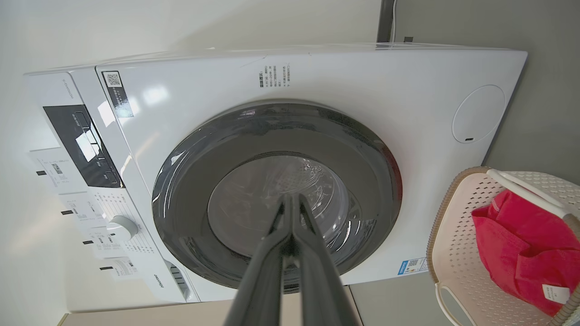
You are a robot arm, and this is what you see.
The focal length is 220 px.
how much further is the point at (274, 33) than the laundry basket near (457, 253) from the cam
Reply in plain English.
Subtracting the depth of the laundry basket near (457, 253) from that of the point at (274, 33) gives 22 cm.
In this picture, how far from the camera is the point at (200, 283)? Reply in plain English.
The camera sees the point at (200, 283) at a depth of 56 cm.
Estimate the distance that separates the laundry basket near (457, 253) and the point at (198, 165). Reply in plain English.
Measured in 3D, the distance from the laundry basket near (457, 253) to the point at (198, 165) is 53 cm.
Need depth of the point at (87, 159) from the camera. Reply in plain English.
The distance from the camera to the point at (87, 159) comes out to 36 cm.
